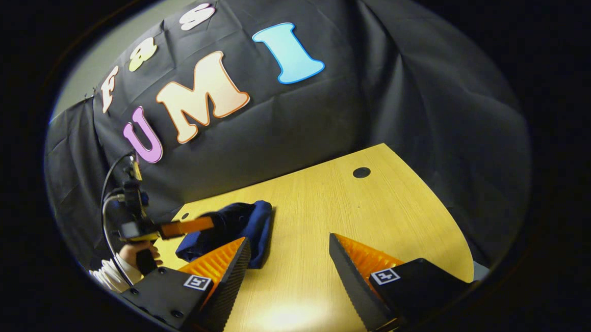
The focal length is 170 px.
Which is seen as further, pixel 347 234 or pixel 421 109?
pixel 421 109

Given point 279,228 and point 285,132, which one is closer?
point 279,228

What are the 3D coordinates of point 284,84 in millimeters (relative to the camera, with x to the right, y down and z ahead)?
(-35, -326, 516)

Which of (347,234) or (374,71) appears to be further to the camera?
(374,71)

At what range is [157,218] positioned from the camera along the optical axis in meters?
0.809

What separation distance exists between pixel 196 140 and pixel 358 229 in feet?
2.315

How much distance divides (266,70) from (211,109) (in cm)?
27.4

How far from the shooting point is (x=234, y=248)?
11.8 cm

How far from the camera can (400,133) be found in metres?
0.596

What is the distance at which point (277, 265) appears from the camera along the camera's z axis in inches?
12.41

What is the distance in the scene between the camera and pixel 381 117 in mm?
576

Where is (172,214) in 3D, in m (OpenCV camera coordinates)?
(-0.805, 0.358, 0.814)

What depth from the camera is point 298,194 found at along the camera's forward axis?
558mm

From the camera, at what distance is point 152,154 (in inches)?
24.76

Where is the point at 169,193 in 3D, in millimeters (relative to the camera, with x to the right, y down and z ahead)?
(-749, 185, 756)

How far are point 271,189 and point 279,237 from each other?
26.9 centimetres

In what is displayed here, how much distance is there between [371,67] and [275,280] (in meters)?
0.820

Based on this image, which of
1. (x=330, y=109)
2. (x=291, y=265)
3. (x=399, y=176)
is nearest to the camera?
(x=291, y=265)

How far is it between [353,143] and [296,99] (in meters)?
0.292

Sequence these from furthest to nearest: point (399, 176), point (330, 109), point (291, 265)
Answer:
1. point (330, 109)
2. point (399, 176)
3. point (291, 265)

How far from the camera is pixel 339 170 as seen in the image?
22.92 inches

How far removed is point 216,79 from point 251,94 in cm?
16.7

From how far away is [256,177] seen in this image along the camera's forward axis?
706mm
